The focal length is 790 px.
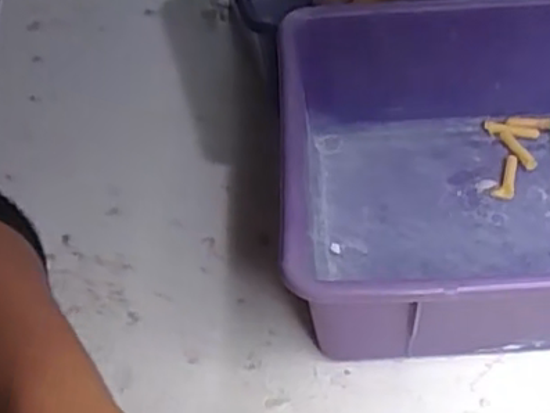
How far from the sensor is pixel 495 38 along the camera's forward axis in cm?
36.9

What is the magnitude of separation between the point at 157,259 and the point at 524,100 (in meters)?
0.194

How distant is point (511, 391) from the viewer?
299 millimetres

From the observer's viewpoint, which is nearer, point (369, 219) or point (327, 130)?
point (369, 219)

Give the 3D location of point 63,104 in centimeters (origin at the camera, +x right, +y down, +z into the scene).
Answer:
(-11.6, -5.5, 44.6)

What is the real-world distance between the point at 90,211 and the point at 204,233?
0.058m

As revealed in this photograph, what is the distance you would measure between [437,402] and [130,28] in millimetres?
301

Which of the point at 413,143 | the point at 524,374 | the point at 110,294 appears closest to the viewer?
the point at 524,374

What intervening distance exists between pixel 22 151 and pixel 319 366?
0.676 ft

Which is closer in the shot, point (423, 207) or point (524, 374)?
point (524, 374)

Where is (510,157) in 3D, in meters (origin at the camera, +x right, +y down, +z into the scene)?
(0.113, -0.024, 0.376)

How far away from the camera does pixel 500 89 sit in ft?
1.262

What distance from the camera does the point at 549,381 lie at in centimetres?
30.2

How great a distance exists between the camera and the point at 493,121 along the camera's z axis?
0.393 metres

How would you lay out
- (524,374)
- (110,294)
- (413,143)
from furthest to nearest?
(413,143) → (110,294) → (524,374)

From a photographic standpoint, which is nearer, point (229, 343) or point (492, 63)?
point (229, 343)

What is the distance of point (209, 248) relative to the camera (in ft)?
1.190

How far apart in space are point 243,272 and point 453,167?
0.115 meters

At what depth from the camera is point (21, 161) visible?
419mm

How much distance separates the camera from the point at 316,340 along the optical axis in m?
0.317

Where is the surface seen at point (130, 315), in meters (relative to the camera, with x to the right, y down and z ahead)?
(-0.061, 0.047, 0.339)

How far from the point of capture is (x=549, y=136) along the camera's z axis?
388 mm

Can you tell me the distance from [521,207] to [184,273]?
156mm
